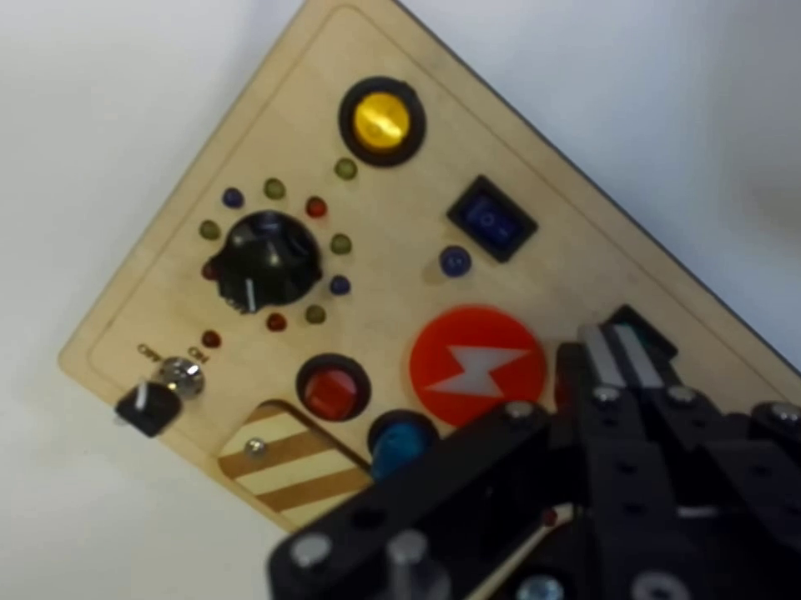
The red disc seen at (478,363) has a depth from the camera of 7 in.
In this image, the depth of the board is roughly 7 in.
